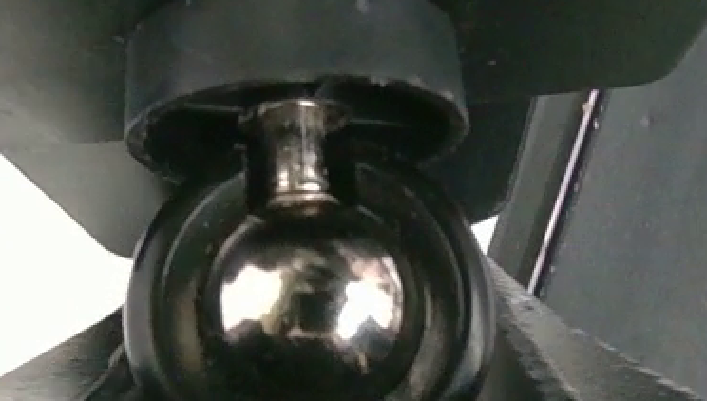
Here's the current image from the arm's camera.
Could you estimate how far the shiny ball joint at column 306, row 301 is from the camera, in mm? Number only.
71
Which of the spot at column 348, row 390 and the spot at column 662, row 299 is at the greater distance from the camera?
spot at column 662, row 299
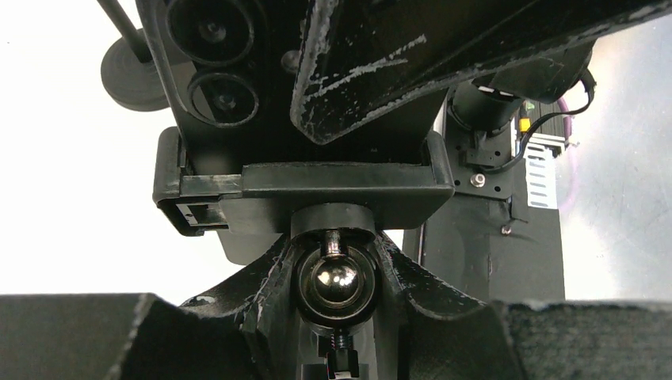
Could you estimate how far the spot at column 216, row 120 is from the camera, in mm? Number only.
89
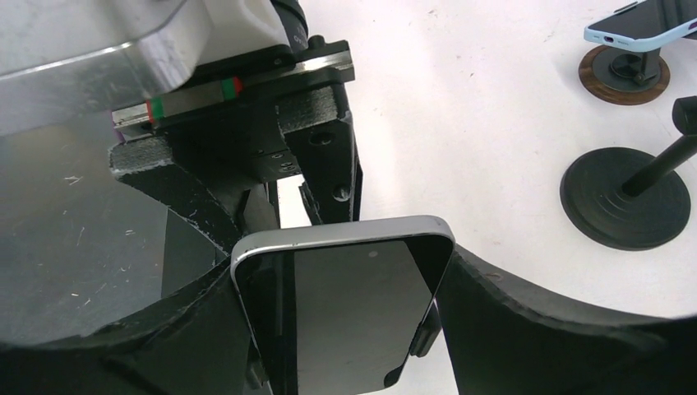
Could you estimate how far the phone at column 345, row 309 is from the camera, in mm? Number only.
128
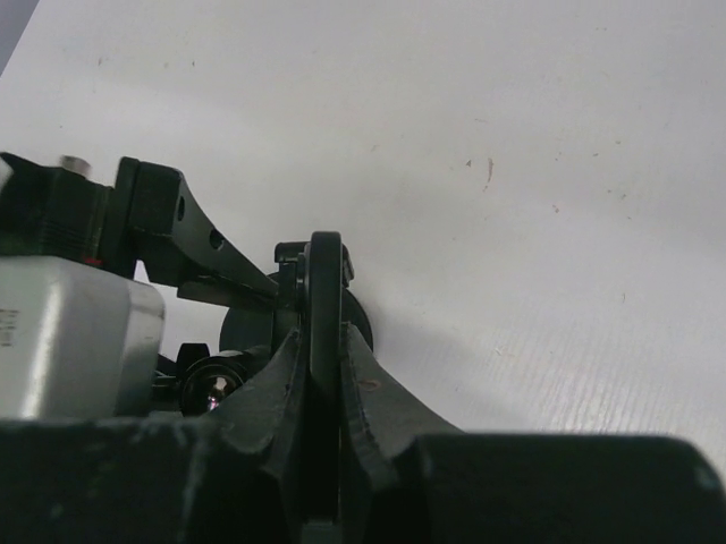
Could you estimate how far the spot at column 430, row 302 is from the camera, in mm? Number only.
361
